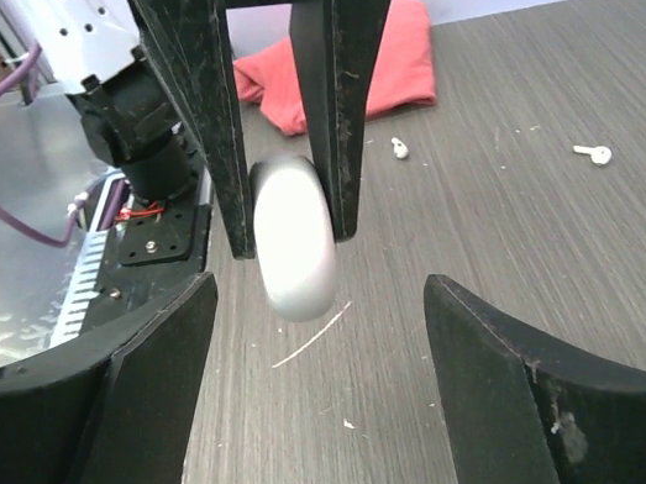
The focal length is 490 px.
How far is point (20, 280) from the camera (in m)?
0.464
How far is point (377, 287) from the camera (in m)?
0.394
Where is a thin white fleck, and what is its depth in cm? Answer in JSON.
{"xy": [310, 341], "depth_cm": 37.1}
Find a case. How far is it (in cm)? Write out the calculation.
Location: (295, 238)
Opposite edges: (280, 153), (306, 320)
Size in the image = sqrt((306 - 280)^2 + (320 - 153)^2) = 169 px
True size ≈ 4.5 cm
Distance = focal length * true size / size in the image = 490 * 4.5 / 169 = 13.0 cm
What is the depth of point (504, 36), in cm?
60.4
